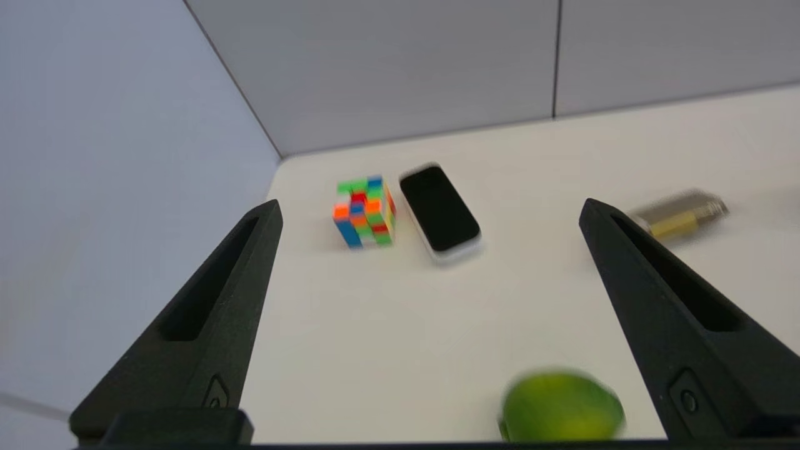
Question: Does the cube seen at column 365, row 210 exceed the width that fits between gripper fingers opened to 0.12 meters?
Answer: No

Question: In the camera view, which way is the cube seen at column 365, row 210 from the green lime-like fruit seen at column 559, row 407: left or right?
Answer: Left

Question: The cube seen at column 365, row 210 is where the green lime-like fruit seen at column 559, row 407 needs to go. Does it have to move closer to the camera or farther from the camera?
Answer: Farther

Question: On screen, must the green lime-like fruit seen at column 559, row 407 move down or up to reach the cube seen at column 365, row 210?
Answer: Up

